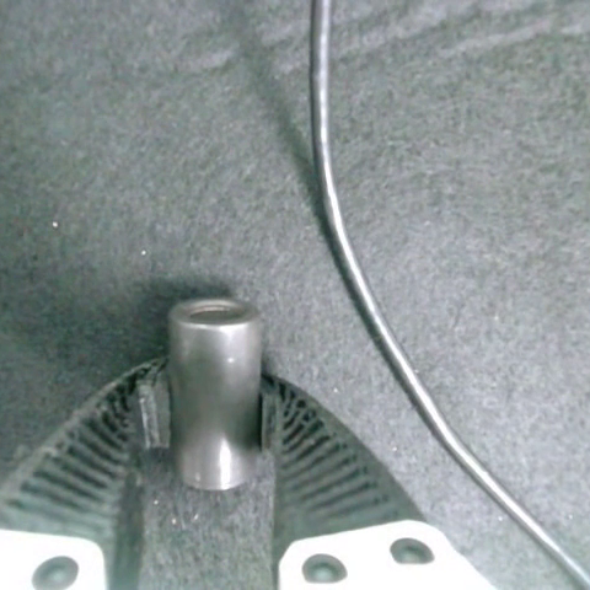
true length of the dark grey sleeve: 39 millimetres
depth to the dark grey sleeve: 108 millimetres
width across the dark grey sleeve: 18 millimetres
